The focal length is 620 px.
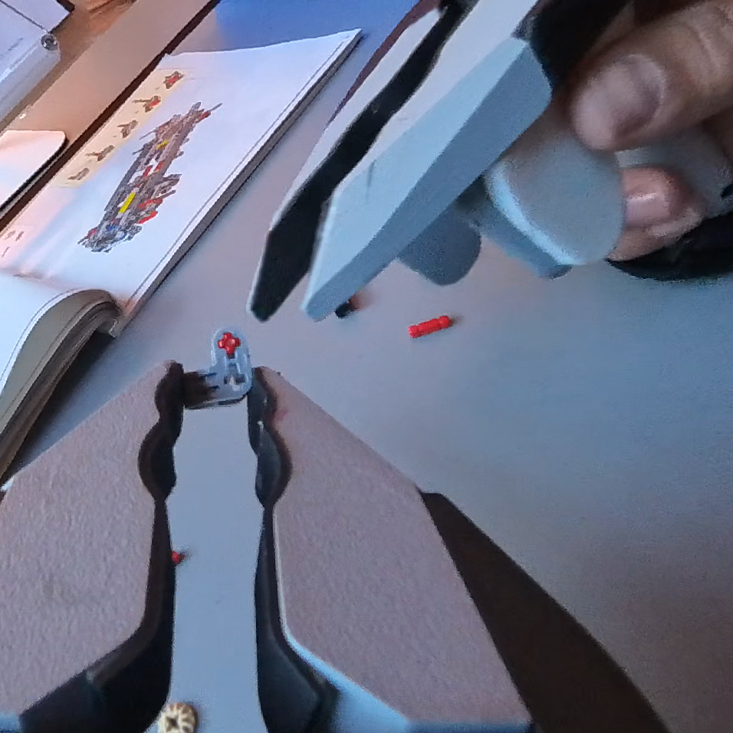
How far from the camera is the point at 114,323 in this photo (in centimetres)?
31.4

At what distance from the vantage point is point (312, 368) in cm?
26.2

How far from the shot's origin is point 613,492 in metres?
0.199

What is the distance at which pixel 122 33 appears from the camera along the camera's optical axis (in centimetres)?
64.9

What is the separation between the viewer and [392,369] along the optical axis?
0.822ft

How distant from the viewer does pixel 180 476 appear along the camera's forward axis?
9.53 inches

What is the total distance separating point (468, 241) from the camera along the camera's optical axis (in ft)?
0.675

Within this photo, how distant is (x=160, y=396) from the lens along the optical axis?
0.367 ft

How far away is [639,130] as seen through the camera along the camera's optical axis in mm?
163

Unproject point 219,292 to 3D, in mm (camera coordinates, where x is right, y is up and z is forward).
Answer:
(-78, 38, 315)
